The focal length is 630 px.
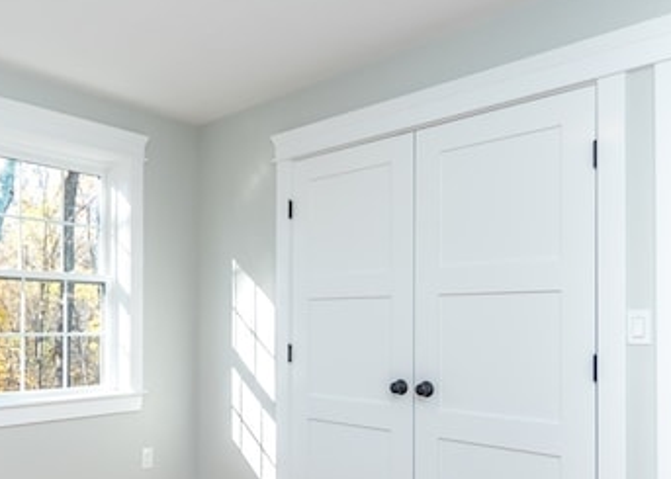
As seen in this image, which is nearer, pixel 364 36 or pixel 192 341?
pixel 364 36

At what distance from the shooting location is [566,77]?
2470 millimetres

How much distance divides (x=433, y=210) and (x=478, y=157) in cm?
30

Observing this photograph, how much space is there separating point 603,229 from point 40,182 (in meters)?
2.82

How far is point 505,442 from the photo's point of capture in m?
2.50

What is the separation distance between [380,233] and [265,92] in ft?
3.65

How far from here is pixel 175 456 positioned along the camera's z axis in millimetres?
3743

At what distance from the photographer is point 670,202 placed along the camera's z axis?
2.17 meters

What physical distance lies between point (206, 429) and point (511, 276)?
7.30 ft

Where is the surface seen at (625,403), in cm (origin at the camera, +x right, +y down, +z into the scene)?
(102, 59, 220)

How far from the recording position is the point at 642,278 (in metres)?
2.22

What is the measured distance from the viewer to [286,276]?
3.44 m

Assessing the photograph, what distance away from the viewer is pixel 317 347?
3252 mm

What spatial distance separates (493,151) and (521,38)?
45 cm

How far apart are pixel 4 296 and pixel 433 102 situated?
2.33 meters

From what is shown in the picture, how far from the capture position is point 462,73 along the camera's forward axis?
281 centimetres

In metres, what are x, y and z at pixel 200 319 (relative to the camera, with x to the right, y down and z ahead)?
(-0.86, 0.52, 3.94)

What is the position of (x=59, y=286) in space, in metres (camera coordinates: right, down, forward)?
(-1.53, 0.27, 3.43)

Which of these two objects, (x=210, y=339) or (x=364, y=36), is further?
(x=210, y=339)

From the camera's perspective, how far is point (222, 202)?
3899 millimetres

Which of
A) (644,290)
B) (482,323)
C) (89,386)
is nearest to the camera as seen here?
(644,290)

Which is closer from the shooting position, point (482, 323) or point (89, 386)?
point (482, 323)

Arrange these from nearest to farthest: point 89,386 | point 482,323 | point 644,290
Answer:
point 644,290
point 482,323
point 89,386
